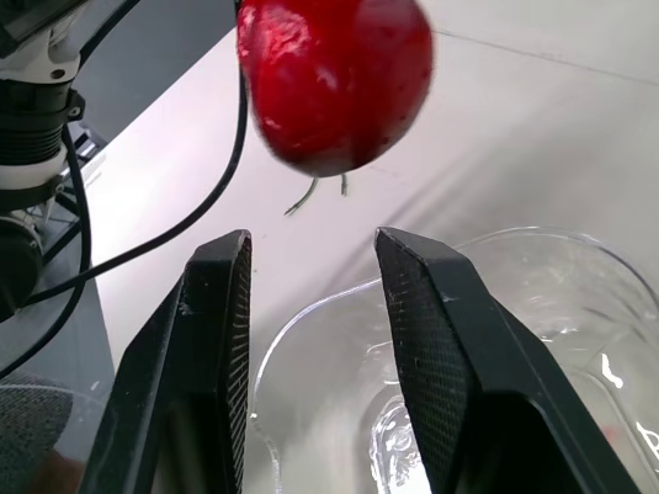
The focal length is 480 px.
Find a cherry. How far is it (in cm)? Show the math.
Pixel: (336, 64)
Edge pixels: (252, 98), (419, 6)
Apparent span = sqrt((419 - 252)^2 + (98 - 6)^2) = 191 px
Physical span: about 2.7 cm
Depth = focal length * physical span / apparent span = 480 * 2.7 / 191 = 6.8 cm
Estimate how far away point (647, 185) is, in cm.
22.0
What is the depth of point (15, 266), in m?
0.226
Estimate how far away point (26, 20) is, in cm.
11.5
